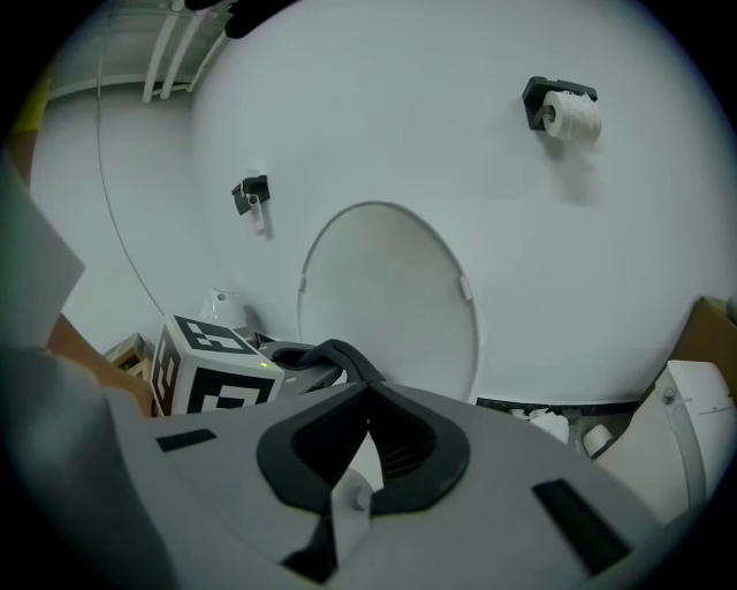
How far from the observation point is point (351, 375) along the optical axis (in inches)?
7.39

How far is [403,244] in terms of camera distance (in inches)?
8.89

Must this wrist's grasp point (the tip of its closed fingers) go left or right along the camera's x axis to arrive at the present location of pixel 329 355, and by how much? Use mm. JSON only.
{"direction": "left", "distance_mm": 39}

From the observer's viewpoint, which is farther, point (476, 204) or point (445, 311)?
point (476, 204)

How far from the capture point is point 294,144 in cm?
49.4

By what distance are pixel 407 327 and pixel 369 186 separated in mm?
430

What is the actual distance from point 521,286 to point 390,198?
440mm

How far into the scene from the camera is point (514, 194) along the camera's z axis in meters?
0.311

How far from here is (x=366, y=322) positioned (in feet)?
0.982

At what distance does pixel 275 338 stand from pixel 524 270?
56.93 inches

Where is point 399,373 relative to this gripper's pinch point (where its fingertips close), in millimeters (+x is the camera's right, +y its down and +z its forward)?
(61, 90, 197)

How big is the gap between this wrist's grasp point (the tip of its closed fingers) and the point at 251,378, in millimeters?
67

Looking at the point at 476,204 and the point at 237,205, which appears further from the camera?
the point at 237,205

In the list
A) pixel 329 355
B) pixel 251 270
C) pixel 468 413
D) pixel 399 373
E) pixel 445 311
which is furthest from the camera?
pixel 251 270

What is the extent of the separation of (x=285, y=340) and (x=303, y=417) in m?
1.242

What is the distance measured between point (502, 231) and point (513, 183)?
120 mm

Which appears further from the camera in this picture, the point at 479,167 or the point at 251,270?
the point at 251,270

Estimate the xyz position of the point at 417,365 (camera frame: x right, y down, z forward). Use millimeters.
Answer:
(81, 118, 279)

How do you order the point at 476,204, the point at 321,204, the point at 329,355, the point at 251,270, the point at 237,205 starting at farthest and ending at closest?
the point at 251,270 → the point at 237,205 → the point at 321,204 → the point at 476,204 → the point at 329,355

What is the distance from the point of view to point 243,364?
0.086 metres

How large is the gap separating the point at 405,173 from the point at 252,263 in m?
0.964

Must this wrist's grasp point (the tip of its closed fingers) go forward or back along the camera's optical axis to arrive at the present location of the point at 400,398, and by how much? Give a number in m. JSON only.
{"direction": "back", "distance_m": 0.025}

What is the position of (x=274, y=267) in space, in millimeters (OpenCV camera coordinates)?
(-497, -150, 836)

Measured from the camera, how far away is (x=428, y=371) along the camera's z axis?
0.269 meters

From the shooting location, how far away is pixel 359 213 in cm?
24.5

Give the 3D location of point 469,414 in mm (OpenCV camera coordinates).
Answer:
(44, 52, 63)

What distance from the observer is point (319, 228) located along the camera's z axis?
2.000 ft
